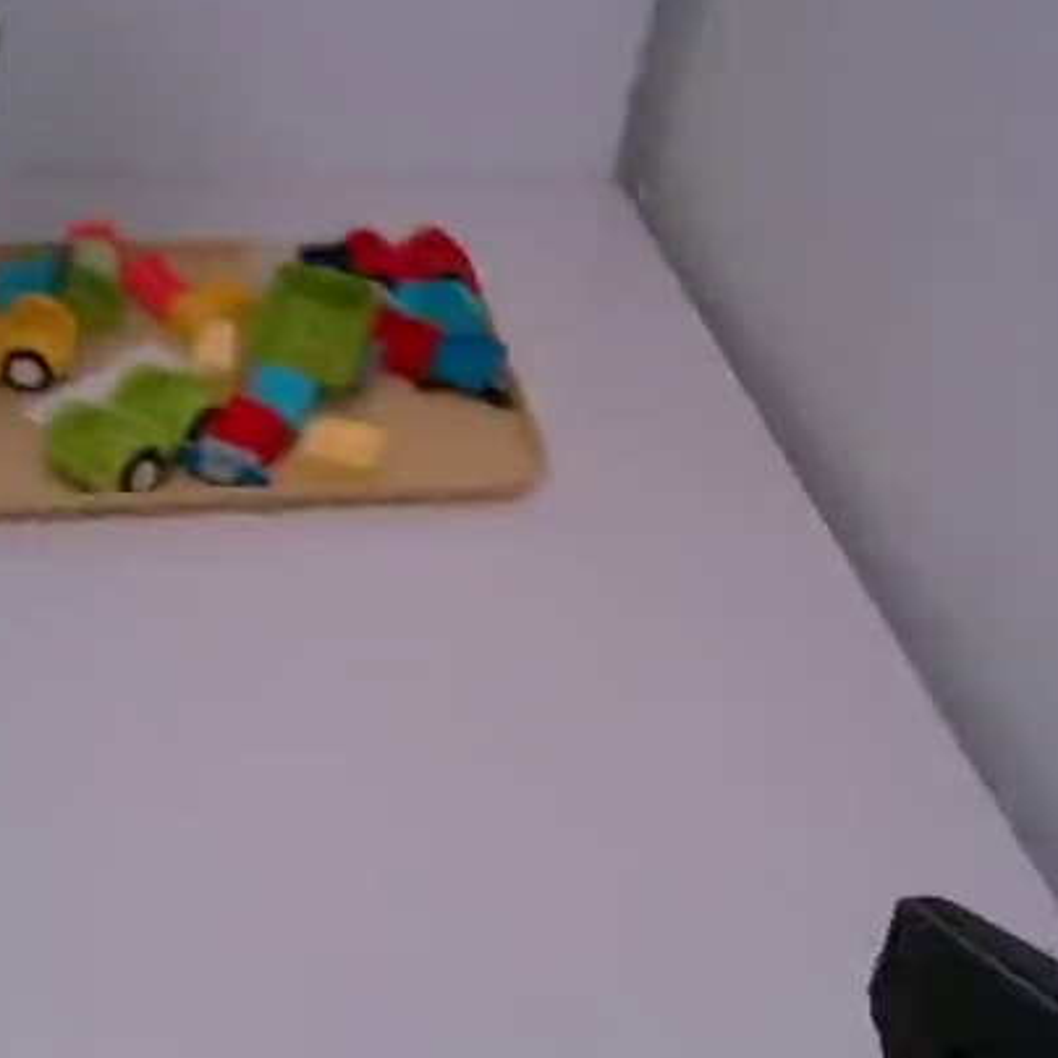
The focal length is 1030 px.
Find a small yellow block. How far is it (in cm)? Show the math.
Pixel: (349, 446)
Endpoints: (301, 436), (381, 452)
Size in the image = √((381 - 301)² + (452 - 436)²) = 82 px
True size ≈ 4.4 cm
Distance = focal length · true size / size in the image = 1030 · 4.4 / 82 = 55.3 cm
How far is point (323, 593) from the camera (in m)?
0.51
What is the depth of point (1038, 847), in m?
0.45
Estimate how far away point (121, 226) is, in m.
0.74
